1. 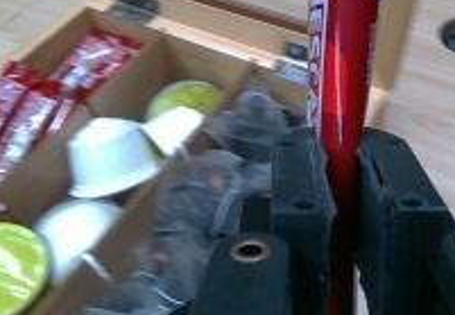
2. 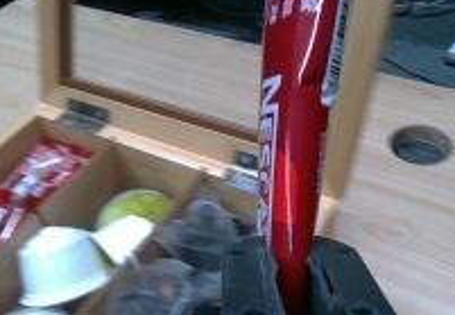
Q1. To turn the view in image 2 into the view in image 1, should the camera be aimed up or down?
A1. down

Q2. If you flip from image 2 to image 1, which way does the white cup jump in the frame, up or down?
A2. up

